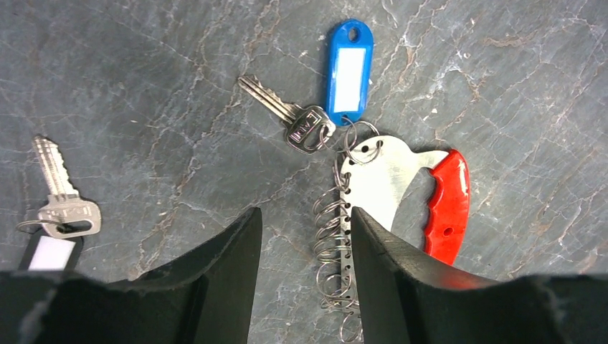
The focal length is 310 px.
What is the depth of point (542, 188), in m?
0.217
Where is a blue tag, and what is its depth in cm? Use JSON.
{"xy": [351, 44], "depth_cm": 13.9}
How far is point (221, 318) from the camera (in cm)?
7.7
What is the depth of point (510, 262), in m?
0.250
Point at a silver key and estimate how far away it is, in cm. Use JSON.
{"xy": [68, 209], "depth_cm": 14.9}
